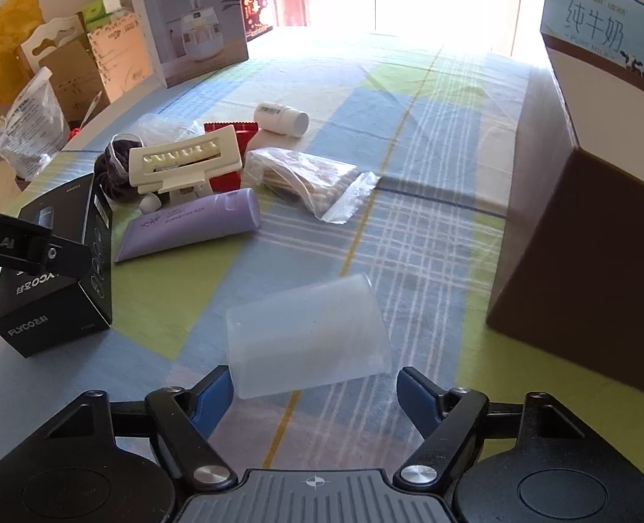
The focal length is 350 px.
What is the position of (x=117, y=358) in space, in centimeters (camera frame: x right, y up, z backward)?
(-11.9, -5.5, -17.6)

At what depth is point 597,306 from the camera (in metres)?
0.126

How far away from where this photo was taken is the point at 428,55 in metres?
0.452

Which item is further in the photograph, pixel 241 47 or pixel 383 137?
pixel 241 47

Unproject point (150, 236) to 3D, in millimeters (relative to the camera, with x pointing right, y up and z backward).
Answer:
(-116, 19, -221)

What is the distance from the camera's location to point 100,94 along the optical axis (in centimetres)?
87.3

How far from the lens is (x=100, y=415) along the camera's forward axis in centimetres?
6.8

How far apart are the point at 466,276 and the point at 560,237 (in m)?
0.090

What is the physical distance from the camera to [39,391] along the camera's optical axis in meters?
0.159

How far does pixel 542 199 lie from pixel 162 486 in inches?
6.06

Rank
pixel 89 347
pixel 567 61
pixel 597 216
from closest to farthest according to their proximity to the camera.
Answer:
pixel 597 216
pixel 89 347
pixel 567 61

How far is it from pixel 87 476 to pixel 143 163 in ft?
0.782

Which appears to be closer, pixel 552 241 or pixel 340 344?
pixel 552 241

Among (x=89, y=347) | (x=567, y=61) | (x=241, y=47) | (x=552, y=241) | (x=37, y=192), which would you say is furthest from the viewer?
(x=241, y=47)

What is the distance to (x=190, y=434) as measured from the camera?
68 mm

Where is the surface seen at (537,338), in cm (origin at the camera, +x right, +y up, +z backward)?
(11.8, -4.0, -16.4)

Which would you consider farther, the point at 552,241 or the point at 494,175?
the point at 494,175

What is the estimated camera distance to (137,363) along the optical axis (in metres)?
0.174

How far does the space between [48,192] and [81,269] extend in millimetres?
131

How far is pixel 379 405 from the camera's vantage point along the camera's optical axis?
157mm

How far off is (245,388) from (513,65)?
0.598m

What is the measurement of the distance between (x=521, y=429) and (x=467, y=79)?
0.458 m

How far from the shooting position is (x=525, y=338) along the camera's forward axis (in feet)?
0.554
